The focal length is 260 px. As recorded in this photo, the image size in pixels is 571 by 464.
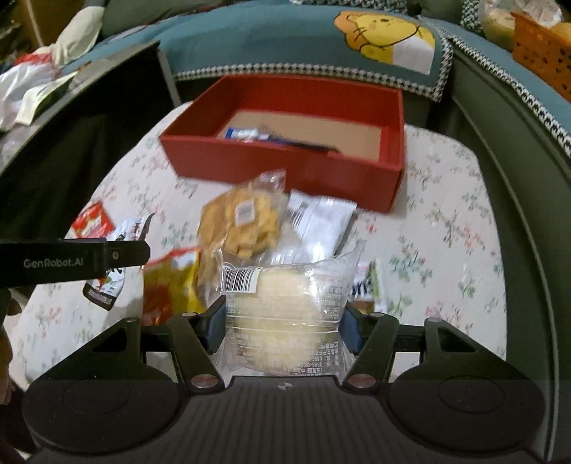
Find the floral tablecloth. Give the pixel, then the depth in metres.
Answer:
(446, 250), 0.246 metres

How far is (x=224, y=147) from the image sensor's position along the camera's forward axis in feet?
0.880

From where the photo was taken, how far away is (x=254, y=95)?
0.392 meters

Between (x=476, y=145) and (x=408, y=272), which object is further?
(x=476, y=145)

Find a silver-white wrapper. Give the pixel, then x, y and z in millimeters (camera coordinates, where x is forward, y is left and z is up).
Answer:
(321, 221), at (255, -36, 18)

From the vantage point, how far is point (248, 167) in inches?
11.21

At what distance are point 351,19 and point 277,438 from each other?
0.650 metres

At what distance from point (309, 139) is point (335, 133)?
4.1 centimetres

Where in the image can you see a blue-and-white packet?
(246, 134)

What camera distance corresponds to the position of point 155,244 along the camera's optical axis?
284 mm

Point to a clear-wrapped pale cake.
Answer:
(286, 318)

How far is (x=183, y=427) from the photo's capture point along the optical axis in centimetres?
3.9

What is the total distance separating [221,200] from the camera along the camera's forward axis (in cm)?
25.7

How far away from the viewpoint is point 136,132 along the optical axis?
565mm

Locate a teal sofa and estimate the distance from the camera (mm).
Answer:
(286, 43), 470 mm

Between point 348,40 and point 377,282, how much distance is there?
0.512 m

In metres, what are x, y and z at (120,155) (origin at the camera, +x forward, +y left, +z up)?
(0.547, 0.407, 0.211)

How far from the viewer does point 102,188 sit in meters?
0.353

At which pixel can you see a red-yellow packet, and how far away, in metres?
(168, 286), 0.228 metres

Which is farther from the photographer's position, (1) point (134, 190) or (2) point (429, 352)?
(1) point (134, 190)

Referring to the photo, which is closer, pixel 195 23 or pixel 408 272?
pixel 408 272

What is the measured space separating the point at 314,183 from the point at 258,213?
3.10 inches

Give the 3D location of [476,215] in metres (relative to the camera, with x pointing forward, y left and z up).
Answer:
(0.267, -0.237, 0.031)
